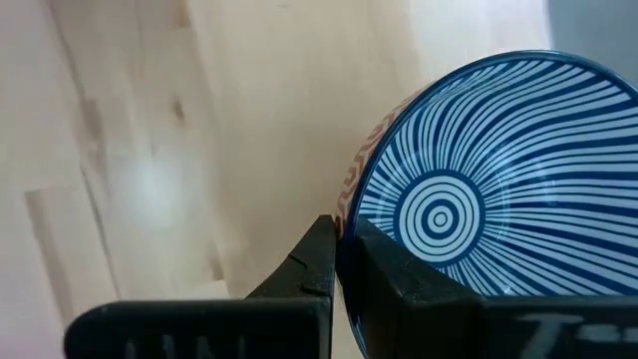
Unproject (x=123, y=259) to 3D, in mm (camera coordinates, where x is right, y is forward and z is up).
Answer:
(-164, 273, -68)

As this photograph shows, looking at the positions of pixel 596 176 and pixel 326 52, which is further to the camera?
pixel 326 52

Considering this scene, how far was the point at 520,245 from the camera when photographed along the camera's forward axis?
0.148m

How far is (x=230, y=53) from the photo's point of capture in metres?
0.287

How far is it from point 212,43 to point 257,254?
193 millimetres

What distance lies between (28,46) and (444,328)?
1.116 ft

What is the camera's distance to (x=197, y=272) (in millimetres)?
288

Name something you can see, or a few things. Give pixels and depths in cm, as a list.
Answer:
- bowl (478, 189): 14.8 cm

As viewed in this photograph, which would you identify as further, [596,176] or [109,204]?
[109,204]

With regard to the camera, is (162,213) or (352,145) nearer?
(162,213)

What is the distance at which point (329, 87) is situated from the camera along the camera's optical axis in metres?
0.309

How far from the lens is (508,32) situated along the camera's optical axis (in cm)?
35.1

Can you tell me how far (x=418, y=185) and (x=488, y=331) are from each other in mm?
111

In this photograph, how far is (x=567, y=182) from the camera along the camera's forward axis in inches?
5.53

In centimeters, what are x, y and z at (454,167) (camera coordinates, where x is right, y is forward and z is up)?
(6.1, 14.4, 0.5)

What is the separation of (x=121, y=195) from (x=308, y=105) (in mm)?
180

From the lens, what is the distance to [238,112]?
29.0 cm

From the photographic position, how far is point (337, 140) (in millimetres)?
313
